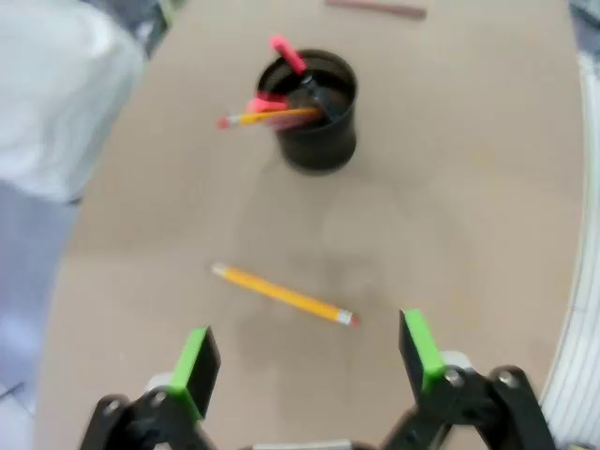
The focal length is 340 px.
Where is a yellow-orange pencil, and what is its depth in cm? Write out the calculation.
Position in the image: (232, 274)
Opposite edges: (212, 267), (358, 323)
Span in the image = sqrt((358 - 212)^2 + (323 - 267)^2) = 156 px
Real span ≈ 15.8 cm
Distance from the camera = focal length * real span / span in the image = 340 * 15.8 / 156 = 34.4 cm
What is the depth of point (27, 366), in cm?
140.2
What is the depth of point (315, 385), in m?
0.309
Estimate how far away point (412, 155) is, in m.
0.338
